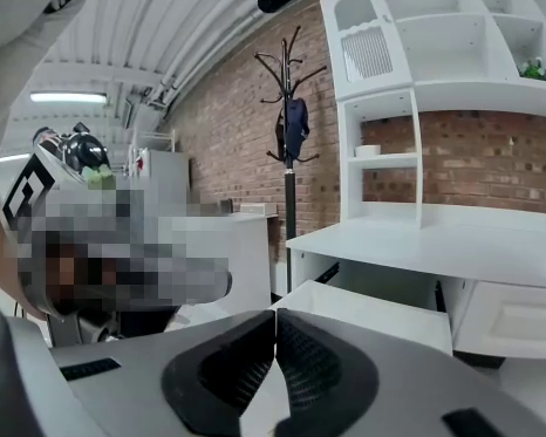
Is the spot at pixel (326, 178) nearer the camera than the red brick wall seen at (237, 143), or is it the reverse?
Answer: the spot at pixel (326, 178)
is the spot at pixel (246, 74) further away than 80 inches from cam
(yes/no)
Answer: no
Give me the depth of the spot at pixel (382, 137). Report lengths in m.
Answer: 0.793 metres.
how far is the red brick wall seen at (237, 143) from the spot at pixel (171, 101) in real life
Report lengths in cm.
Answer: 198.0 centimetres or so.
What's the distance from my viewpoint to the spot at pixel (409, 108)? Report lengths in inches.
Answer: 23.8 inches, roughly.
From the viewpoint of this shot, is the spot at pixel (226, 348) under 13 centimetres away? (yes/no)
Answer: yes
